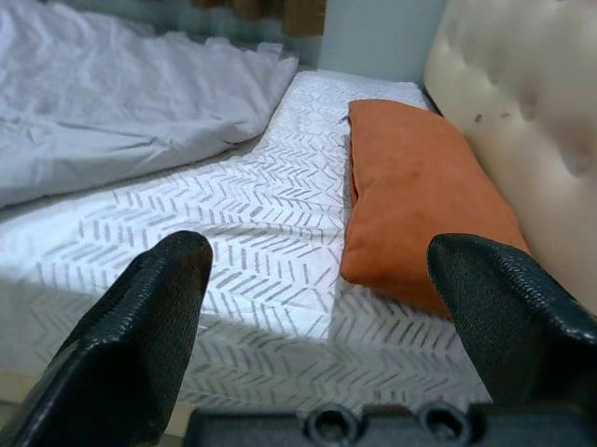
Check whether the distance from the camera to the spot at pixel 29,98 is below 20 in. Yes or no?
no

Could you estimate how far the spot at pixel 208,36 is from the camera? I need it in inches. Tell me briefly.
In this image, the depth of the spot at pixel 208,36 is roughly 43.2 in.

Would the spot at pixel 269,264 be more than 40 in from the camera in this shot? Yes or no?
no

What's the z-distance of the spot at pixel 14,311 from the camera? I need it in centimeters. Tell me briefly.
Relative to the camera, the spot at pixel 14,311 sits at a depth of 42.2 cm.

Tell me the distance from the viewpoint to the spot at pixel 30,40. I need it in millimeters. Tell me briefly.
The spot at pixel 30,40 appears at a camera distance of 872 mm.

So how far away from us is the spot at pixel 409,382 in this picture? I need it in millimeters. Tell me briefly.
Looking through the camera, the spot at pixel 409,382 is about 419 mm away.

